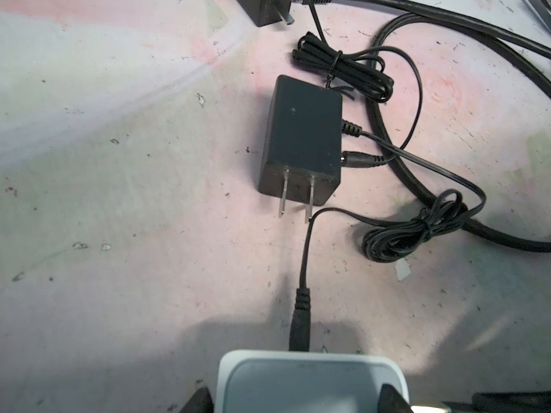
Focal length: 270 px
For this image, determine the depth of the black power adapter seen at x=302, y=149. Close to 0.123 m.
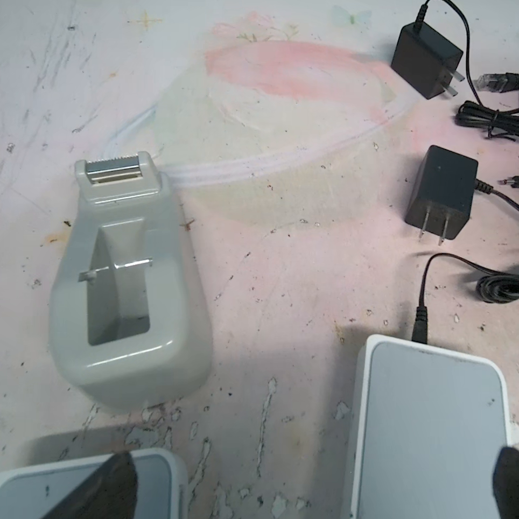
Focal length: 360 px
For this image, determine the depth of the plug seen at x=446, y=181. Close to 0.233 m.
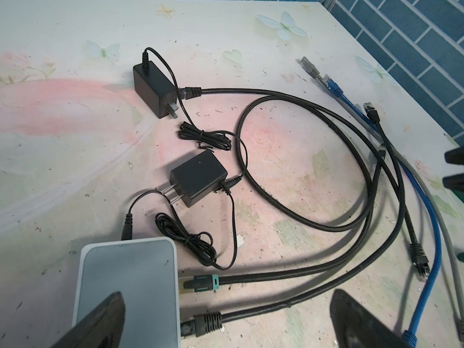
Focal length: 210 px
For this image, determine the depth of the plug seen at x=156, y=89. Close to 0.233 m.
